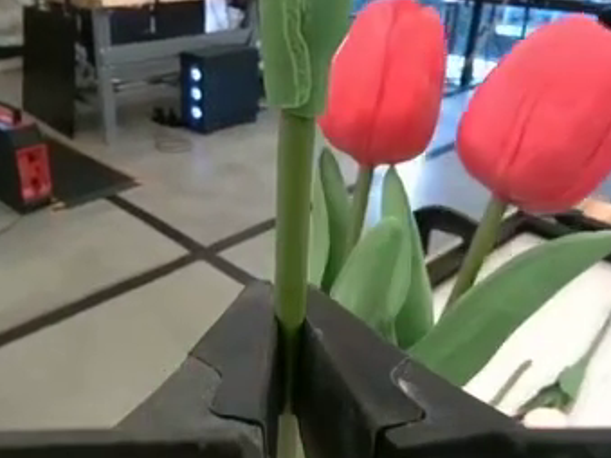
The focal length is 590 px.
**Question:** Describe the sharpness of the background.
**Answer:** Slightly blurry

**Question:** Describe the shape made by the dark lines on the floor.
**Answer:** A cross

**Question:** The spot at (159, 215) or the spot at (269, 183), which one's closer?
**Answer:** The spot at (159, 215).

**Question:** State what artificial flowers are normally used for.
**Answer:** Decoration

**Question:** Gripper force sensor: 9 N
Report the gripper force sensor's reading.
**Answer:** The gripper force sensor reads 9 N.

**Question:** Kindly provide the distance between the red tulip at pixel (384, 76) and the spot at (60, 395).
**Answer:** 1.58 meters.

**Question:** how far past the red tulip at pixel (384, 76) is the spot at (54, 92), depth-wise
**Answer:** 3.01 meters.

